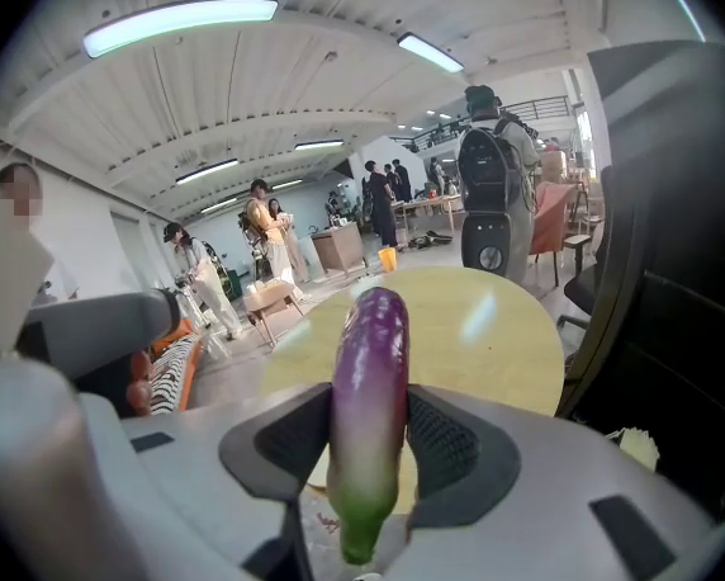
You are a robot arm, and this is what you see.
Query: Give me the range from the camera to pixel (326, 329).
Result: Around 0.46 meters
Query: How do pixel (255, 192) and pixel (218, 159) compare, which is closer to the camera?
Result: Pixel (255, 192)
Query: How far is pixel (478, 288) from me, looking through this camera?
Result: Around 0.40 meters
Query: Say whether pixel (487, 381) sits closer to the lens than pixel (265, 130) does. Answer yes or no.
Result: Yes
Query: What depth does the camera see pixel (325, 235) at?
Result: Around 2.74 meters
